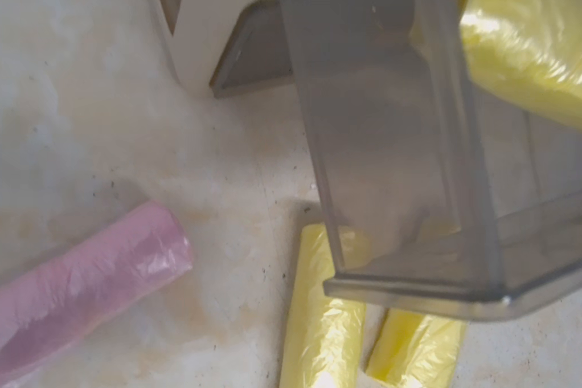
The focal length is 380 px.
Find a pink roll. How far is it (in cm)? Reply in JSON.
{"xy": [5, 335], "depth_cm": 14.3}
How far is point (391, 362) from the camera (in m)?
0.213
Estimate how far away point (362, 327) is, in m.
0.203
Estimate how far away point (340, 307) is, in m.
0.193
